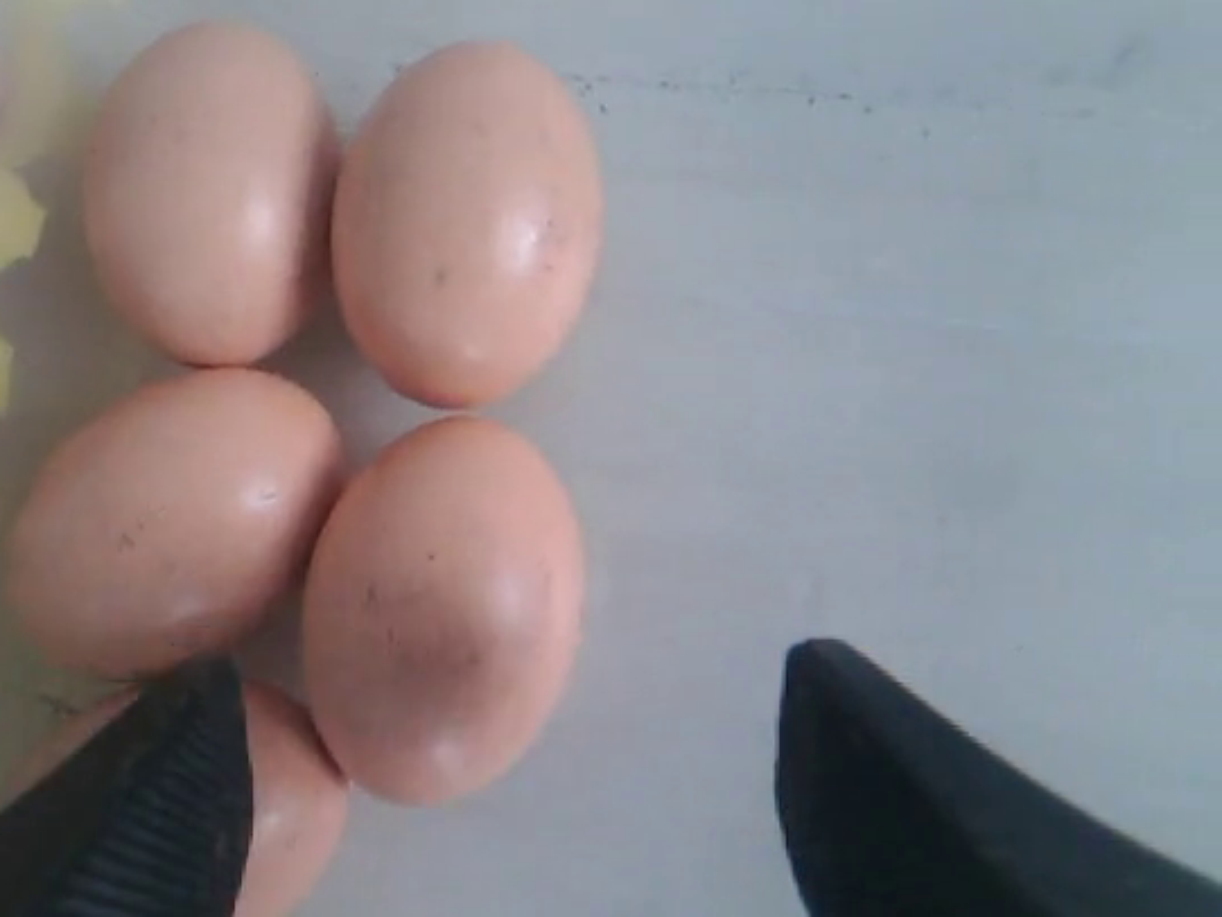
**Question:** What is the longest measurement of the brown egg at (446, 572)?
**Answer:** around 5.6 cm

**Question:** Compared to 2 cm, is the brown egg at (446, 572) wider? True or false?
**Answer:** true

